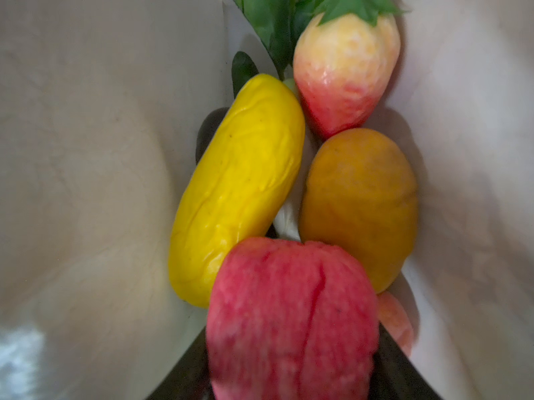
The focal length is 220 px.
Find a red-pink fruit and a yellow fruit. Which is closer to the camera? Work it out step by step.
Red-pink fruit: at (292, 322), depth ≈ 6.4 cm
Yellow fruit: at (237, 187), depth ≈ 9.3 cm
Compare the depths: 6.4 < 9.3
Answer: red-pink fruit
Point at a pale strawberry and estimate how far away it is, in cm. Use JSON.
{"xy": [344, 69], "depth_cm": 9.6}
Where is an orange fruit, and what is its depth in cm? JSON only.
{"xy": [358, 204], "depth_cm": 10.1}
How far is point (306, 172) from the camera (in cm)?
12.2
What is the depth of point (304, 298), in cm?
6.7
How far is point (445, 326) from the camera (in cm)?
10.7
